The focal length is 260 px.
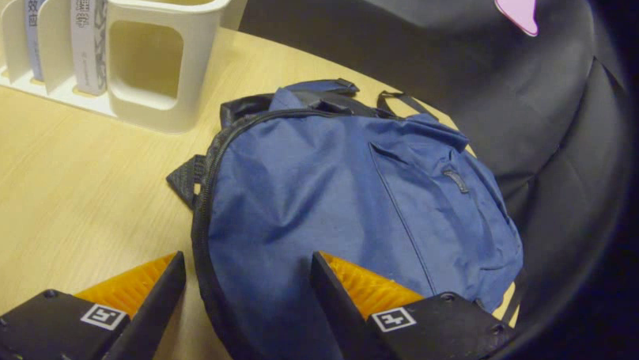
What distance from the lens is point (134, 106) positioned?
0.219 meters

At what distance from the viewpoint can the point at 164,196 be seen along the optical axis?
0.665ft

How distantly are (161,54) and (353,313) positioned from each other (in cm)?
29.2

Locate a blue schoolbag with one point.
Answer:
(353, 214)

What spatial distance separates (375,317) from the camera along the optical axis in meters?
0.082

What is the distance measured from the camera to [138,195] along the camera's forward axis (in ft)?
0.626

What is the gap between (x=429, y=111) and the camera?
0.662 m

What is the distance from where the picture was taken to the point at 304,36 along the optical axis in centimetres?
54.7

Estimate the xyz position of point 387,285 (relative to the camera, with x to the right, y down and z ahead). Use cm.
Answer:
(3.8, 5.9, 12.0)

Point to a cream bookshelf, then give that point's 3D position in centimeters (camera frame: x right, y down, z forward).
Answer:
(147, 55), at (-16.9, -15.0, 19.8)

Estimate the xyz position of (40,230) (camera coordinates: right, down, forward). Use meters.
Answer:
(-0.228, 0.057, 0.119)

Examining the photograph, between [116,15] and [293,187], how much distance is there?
22.4 centimetres

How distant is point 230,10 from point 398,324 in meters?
0.319

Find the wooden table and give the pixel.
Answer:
(20, 198)

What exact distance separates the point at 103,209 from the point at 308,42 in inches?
23.49

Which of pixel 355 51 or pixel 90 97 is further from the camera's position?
pixel 355 51

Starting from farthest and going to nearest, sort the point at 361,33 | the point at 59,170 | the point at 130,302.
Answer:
the point at 361,33
the point at 59,170
the point at 130,302

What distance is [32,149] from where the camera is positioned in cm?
14.5

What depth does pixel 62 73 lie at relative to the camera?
0.605ft

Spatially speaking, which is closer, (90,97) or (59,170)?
(59,170)
